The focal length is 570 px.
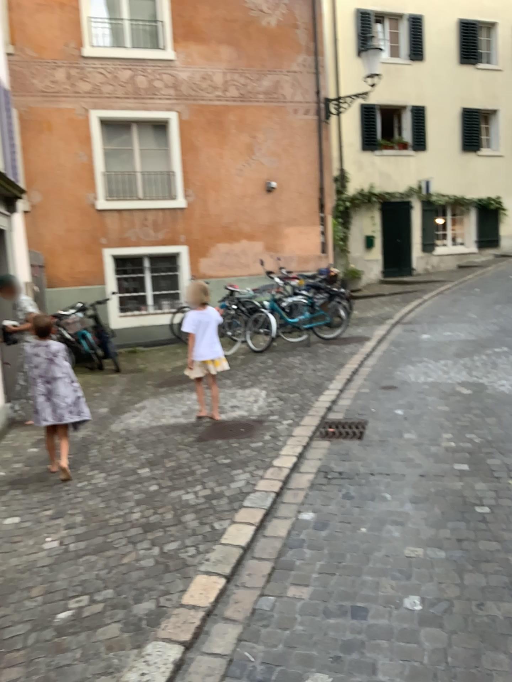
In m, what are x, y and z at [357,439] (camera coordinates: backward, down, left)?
(-4.38, 0.77, -0.77)

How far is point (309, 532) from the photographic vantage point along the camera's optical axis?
9.96ft

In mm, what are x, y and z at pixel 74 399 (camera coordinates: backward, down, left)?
(-4426, 468, 1407)

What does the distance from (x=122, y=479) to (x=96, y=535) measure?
852 mm

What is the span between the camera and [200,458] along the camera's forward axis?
427cm

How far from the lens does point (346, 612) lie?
238 cm

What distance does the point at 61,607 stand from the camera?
100 inches

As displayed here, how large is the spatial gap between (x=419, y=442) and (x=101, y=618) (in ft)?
8.52

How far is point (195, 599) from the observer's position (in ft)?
8.12

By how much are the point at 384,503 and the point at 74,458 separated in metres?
2.63

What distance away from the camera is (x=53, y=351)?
4301mm

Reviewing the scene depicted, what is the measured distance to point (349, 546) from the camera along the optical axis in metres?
2.88

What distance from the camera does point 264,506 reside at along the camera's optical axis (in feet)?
11.0

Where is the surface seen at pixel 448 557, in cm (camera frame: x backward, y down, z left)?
(-271, 103, -90)

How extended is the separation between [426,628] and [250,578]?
31.9 inches

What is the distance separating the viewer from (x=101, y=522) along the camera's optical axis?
338cm
